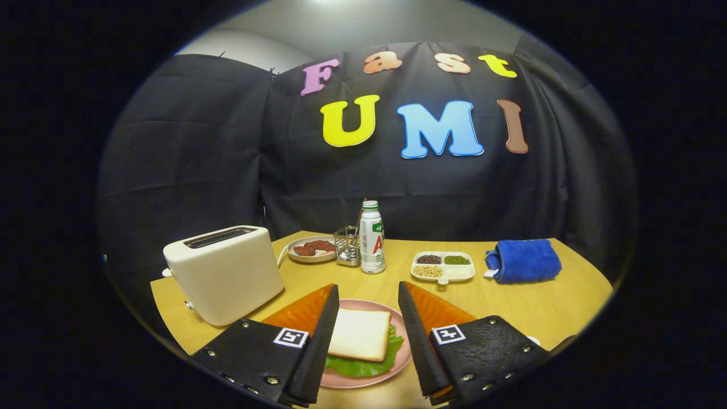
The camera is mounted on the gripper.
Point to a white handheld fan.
I can't find the white handheld fan in this picture.
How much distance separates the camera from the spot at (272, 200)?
40.3 in.
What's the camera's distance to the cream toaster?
8.8 in.
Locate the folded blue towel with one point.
(523, 260)
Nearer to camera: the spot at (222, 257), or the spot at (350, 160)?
The spot at (222, 257).
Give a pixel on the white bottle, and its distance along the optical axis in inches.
(372, 237), 17.4 in
